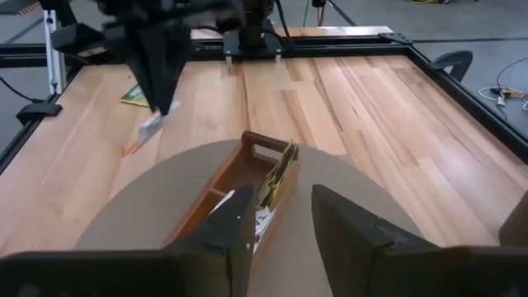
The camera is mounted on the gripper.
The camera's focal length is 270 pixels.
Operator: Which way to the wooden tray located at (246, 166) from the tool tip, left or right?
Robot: Left
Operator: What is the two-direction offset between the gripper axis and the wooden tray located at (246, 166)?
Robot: Left: 30 mm and down: 78 mm
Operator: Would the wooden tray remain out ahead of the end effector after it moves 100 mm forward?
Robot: Yep
